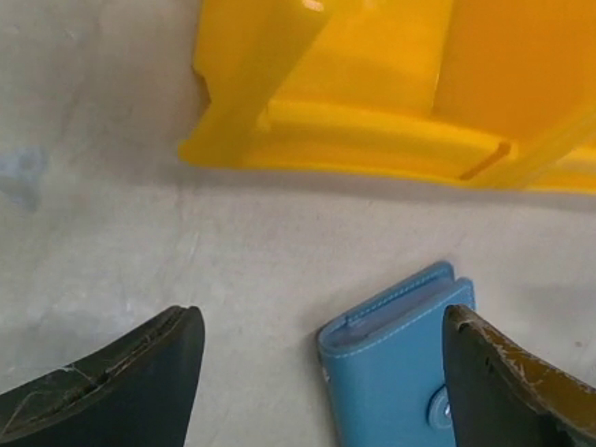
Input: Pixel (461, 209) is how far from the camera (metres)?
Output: 0.259 m.
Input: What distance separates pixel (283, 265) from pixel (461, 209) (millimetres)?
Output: 91 mm.
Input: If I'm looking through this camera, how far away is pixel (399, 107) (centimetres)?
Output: 22.3 cm.
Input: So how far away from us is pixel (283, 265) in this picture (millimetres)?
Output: 217 mm.
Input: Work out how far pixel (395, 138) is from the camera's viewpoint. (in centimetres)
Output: 17.7 cm.
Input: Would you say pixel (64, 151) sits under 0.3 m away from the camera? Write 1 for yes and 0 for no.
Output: 1
